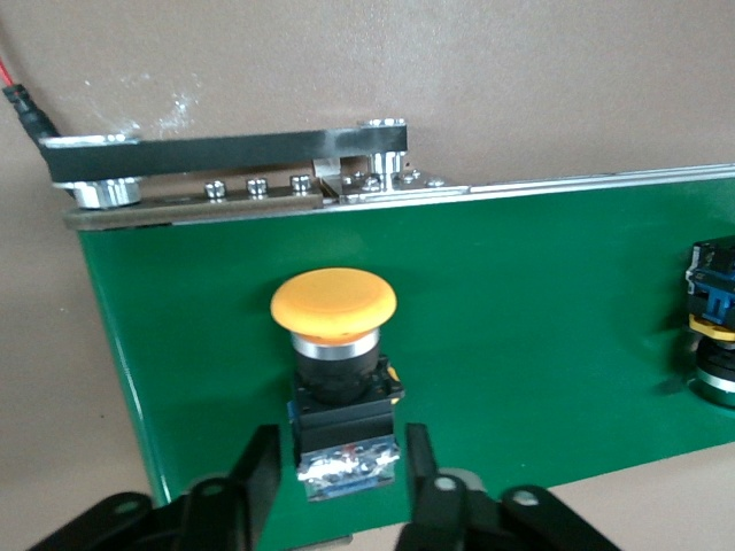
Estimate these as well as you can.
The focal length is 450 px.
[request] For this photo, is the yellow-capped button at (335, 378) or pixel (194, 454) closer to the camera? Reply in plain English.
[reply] In this photo, of the yellow-capped button at (335, 378) and pixel (194, 454), the one closer to the camera is the yellow-capped button at (335, 378).
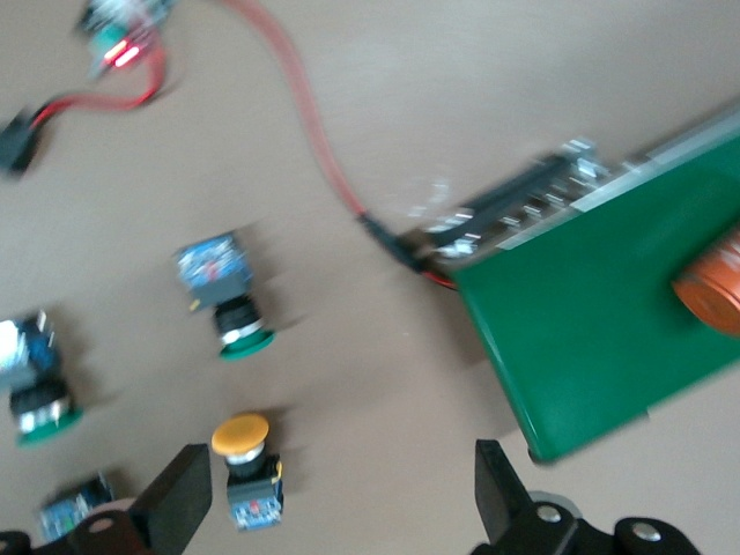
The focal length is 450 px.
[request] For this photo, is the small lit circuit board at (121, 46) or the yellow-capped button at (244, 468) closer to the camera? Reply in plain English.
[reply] In this photo, of the small lit circuit board at (121, 46) and the yellow-capped button at (244, 468), the one closer to the camera is the small lit circuit board.
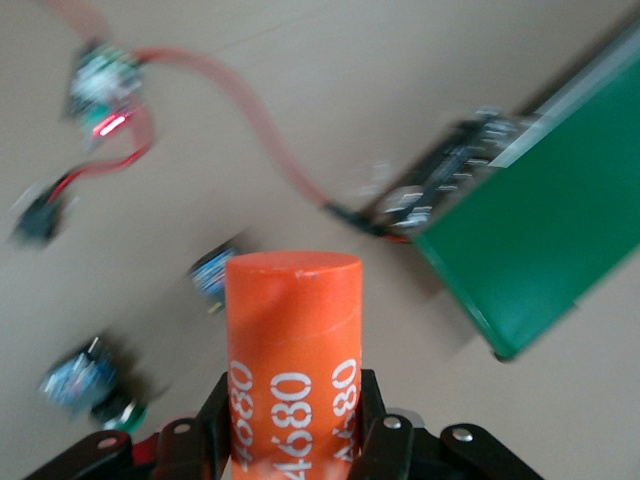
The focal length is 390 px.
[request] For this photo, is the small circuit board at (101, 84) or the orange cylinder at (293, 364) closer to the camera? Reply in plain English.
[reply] In this photo, of the small circuit board at (101, 84) and the orange cylinder at (293, 364), the one closer to the camera is the orange cylinder.
